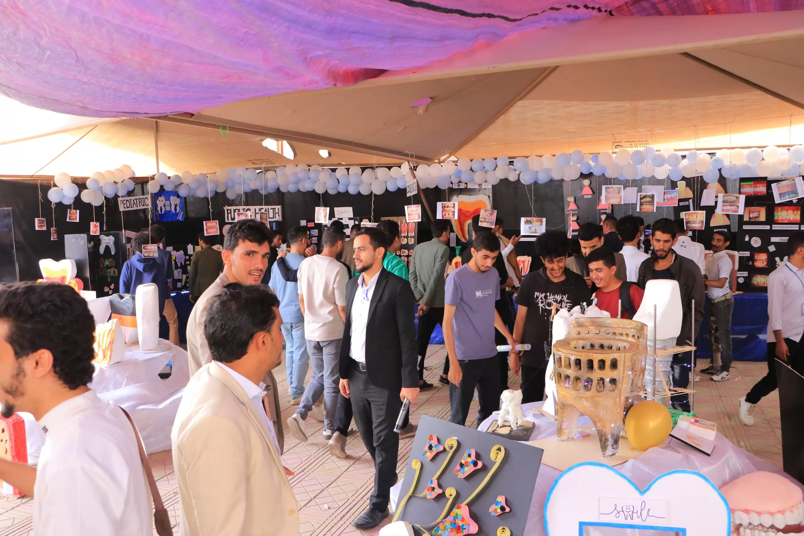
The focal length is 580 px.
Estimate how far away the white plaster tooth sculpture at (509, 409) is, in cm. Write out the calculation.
Opposite edges: (512, 389), (512, 429)
True size ≈ 16.1 cm
Size in the image = 429 - 389 = 40 px
Distance = focal length · true size / size in the image = 580 · 16.1 / 40 = 233.4 cm
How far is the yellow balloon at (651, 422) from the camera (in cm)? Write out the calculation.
Opposite edges: (646, 400), (645, 450)
True size ≈ 16.8 cm
Size in the image = √((646 - 645)² + (450 - 400)²) = 50 px
Distance = focal length · true size / size in the image = 580 · 16.8 / 50 = 194.9 cm
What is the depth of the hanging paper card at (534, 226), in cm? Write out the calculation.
Opposite edges: (520, 226), (545, 226)
True size ≈ 28.4 cm
Size in the image = 545 - 520 = 25 px
Distance = focal length · true size / size in the image = 580 · 28.4 / 25 = 658.9 cm
